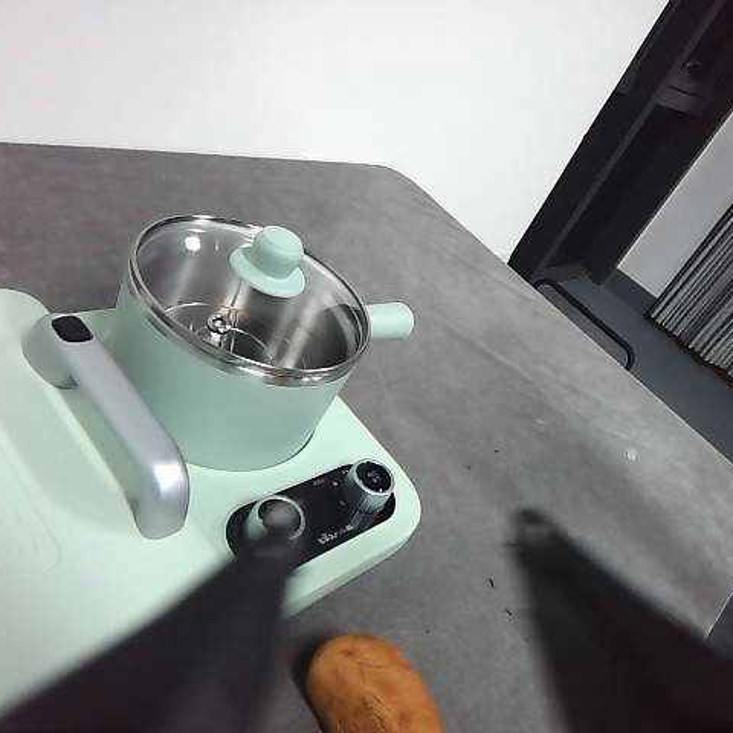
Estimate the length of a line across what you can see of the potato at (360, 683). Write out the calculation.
Physical size ≈ 7.0 cm
Endpoints: (304, 683), (423, 683)
Size in pixels = 423 − 304 = 119 px
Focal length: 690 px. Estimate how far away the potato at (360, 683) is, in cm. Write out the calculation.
Distance = focal length × physical size / size in pixels = 690 × 7.0 / 119 = 40.6 cm
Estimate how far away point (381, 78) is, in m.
1.00
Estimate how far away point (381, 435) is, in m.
0.64
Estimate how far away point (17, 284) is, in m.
0.56
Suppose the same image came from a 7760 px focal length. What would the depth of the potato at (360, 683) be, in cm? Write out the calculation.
Distance = focal length × physical size / size in pixels = 7760 × 7.0 / 119 = 456.5 cm
